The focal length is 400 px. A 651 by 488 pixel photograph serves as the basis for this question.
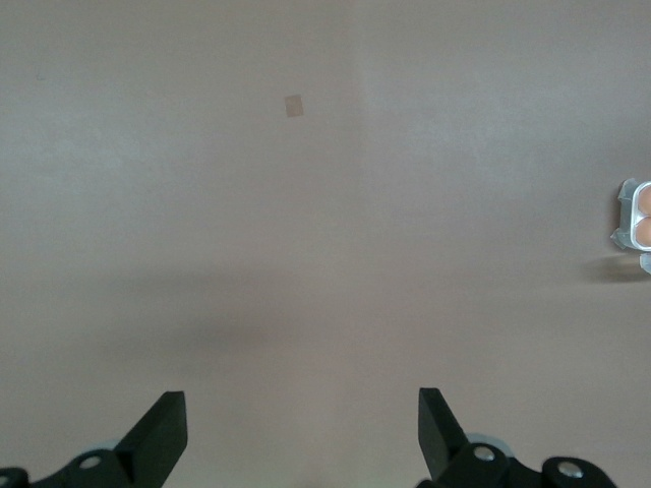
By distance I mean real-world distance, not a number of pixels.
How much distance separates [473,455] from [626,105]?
64.9 cm

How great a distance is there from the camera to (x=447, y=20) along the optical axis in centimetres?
54.6

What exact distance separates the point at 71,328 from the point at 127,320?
9.4 cm

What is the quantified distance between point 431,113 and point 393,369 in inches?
15.57

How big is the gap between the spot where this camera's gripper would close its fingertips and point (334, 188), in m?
0.448

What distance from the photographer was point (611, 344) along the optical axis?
61.5 cm

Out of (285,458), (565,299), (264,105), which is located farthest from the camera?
(285,458)

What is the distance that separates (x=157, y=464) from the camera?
0.127m

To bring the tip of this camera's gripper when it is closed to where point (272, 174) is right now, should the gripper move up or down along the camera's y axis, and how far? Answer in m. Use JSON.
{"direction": "up", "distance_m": 0.172}

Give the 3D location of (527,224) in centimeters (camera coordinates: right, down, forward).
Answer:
(29.8, -3.6, 58.8)

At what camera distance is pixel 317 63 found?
21.99 inches

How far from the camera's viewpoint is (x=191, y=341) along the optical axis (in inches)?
24.66

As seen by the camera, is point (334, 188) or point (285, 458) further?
point (285, 458)

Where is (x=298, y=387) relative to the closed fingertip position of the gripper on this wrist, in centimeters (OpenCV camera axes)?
(-3.8, 16.3, 47.1)

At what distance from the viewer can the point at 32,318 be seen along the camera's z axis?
0.626 m

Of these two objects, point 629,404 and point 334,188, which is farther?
point 629,404

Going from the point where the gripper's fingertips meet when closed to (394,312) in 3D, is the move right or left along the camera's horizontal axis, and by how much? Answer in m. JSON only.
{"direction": "right", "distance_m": 0.112}

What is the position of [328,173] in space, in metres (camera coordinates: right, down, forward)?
(-0.001, -0.111, 0.582)

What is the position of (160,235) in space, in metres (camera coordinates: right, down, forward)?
(-0.258, -0.020, 0.601)

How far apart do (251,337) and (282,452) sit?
0.209 m

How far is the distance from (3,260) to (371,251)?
57.5 cm

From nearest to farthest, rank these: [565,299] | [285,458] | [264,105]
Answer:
[264,105] → [565,299] → [285,458]

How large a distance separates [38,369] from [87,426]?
124mm

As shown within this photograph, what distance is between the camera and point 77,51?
22.11 inches

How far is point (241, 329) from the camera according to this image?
622 mm

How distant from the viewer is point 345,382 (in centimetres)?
63.3

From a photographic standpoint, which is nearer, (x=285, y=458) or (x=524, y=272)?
(x=524, y=272)
